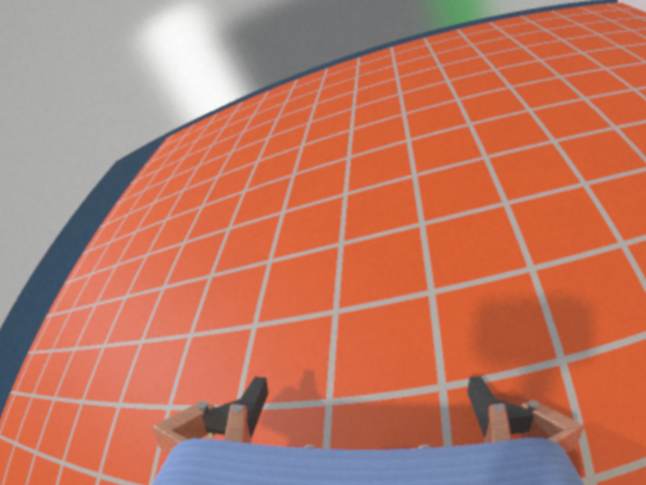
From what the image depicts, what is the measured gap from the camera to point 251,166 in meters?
0.437

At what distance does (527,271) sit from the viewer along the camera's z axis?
0.189m

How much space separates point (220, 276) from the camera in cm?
30.6

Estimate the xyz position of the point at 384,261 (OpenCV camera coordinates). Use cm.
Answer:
(4.0, 1.2, 24.2)

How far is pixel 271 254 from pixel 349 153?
0.133 metres

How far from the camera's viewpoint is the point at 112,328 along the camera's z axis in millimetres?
324

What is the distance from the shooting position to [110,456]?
215 mm

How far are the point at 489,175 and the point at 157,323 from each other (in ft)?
0.958

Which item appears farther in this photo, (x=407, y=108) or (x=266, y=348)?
(x=407, y=108)

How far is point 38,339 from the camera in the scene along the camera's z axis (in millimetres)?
387

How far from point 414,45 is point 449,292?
0.497 meters

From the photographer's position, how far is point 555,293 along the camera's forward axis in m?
0.171

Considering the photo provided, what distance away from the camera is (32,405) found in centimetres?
29.6

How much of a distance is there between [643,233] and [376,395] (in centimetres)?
18.1

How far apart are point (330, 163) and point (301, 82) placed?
1.077 ft

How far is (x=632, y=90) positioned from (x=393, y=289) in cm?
30.8

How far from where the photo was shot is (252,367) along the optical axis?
0.224m

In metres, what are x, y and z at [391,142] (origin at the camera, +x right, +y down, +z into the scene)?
(0.064, -0.095, 0.346)

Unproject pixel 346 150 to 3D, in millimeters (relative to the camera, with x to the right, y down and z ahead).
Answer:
(23, -91, 368)
